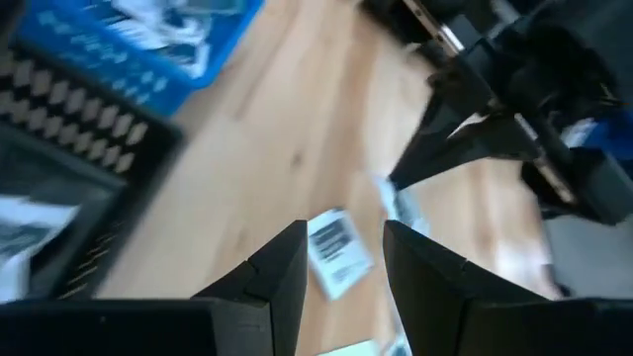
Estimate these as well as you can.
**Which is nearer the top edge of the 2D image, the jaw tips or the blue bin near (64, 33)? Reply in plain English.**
The blue bin near (64, 33) is nearer the top of the 2D image than the jaw tips.

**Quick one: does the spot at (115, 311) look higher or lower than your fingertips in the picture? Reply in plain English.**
The spot at (115, 311) is lower in the picture.

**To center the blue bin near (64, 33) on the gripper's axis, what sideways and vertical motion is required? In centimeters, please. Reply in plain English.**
In gripper coordinates, pointing the fingers straight at the blue bin near (64, 33) calls for a shift of 13.3 cm to the left and 7.0 cm up.

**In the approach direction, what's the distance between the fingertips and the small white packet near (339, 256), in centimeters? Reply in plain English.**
The gripper's remaining advance to be level with the small white packet near (339, 256) is 11.0 cm.

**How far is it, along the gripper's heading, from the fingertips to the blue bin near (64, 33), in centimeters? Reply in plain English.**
The forward offset of the blue bin near (64, 33) from the gripper's fingertips along the tool axis is 7.2 cm.

